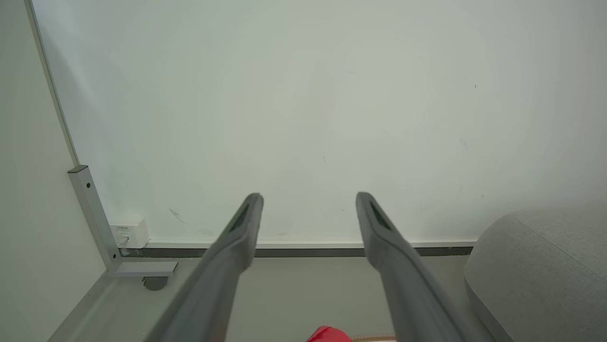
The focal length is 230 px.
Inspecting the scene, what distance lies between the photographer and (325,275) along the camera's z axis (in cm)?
76.5

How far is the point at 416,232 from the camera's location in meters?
0.819

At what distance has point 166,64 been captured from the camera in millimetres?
557

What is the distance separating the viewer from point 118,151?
63.8cm

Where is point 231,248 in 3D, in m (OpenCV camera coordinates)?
(-0.024, 0.022, 0.075)

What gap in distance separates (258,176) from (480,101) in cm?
67.1

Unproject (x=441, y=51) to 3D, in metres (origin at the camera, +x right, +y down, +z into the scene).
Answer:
(0.351, -0.336, 0.577)

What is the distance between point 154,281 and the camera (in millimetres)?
659

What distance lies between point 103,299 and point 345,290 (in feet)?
2.324

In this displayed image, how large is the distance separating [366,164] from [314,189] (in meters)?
0.177

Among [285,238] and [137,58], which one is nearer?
[137,58]

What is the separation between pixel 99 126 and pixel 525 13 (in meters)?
1.160

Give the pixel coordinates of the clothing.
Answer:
(327, 334)

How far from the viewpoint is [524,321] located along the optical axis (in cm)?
45.1

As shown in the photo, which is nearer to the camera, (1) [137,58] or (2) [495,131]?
(1) [137,58]

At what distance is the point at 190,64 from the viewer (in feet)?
1.838

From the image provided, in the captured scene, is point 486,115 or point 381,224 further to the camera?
point 486,115

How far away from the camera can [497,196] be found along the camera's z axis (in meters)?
0.774
